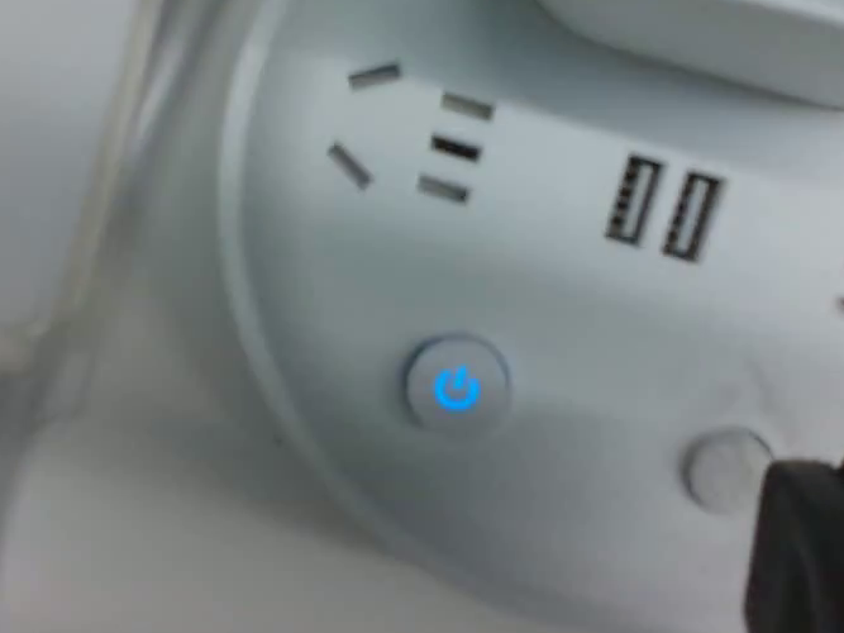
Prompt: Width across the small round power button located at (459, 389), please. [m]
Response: About 0.015 m, judging by the image.

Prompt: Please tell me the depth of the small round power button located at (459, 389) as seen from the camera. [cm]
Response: The depth is 16.9 cm.

